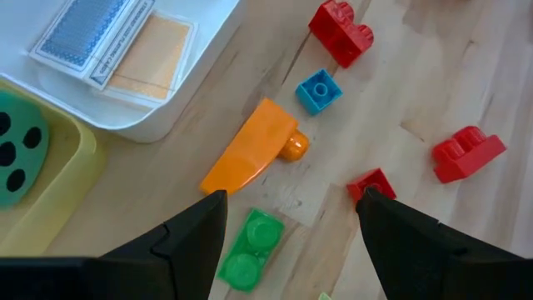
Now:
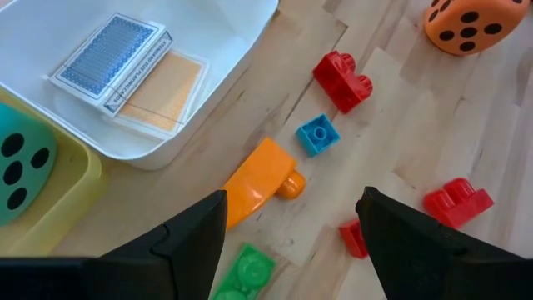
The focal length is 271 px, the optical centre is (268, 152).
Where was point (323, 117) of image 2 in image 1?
[323, 72]
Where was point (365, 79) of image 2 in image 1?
[365, 29]
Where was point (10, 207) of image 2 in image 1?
[10, 189]
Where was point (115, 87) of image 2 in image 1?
[99, 56]
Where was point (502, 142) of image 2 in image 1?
[515, 86]
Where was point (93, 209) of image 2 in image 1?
[96, 186]
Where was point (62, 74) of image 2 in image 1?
[42, 48]
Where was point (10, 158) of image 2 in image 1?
[0, 139]
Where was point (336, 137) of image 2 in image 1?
[338, 92]
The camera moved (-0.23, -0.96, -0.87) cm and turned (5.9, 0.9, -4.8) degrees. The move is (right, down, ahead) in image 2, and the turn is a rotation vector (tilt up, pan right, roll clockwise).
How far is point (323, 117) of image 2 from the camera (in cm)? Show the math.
In image 1: (323, 72)
Lens distortion: small
With the camera's turn undone = (323, 72) rotated by (-5.9, -0.9, 4.8) degrees = (323, 106)
Disparity in y = 106 - 117 = -11 px
Pixels from centre = 106 - 152 = -46 px
Depth = (focal length * move down - pixels from centre * move ahead) / disparity = (271 * (-0.96) - (-46) * (-0.87)) / (-11) = (-260.16 - 40.02) / (-11) = -300.18 / (-11) = 27.3 cm
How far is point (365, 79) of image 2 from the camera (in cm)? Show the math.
In image 1: (365, 29)
Lens distortion: small
With the camera's turn undone = (365, 29) rotated by (-5.9, -0.9, 4.8) degrees = (365, 70)
Disparity in y = 70 - 79 = -9 px, too small to triangulate
Depth: about 29.8 cm
